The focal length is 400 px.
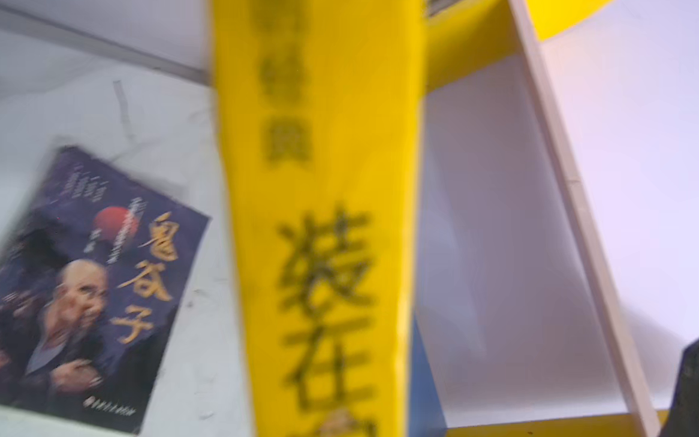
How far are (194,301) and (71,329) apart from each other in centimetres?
14.4

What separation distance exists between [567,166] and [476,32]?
0.674ft

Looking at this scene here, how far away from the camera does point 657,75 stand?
52.8 cm

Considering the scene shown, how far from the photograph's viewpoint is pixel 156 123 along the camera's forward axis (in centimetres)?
48.1

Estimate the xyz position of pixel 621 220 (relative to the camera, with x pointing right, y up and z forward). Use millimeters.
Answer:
(371, -2, 559)

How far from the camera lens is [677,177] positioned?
53.0cm

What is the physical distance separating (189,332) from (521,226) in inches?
18.66

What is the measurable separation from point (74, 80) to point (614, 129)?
652mm

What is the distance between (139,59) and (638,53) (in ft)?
2.100

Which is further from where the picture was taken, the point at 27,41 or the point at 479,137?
the point at 479,137

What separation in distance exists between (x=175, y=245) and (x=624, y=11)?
619mm

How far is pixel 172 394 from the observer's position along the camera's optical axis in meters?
0.404

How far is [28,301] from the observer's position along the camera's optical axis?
0.996 feet

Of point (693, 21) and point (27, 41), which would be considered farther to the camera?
point (693, 21)

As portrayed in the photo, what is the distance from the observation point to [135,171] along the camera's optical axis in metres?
0.435

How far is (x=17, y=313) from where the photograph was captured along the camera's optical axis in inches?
11.64

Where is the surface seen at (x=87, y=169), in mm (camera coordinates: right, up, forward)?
(-245, 42, 373)

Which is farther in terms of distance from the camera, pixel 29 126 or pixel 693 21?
pixel 693 21

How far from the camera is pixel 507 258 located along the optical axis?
24.37 inches

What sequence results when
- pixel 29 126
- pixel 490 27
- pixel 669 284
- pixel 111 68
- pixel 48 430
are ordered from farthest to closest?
pixel 669 284, pixel 490 27, pixel 111 68, pixel 29 126, pixel 48 430

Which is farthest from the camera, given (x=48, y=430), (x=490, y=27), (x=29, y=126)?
(x=490, y=27)

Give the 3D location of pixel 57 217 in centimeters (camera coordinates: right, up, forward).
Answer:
(-24.8, 0.0, 33.8)

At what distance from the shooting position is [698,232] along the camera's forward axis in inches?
20.71
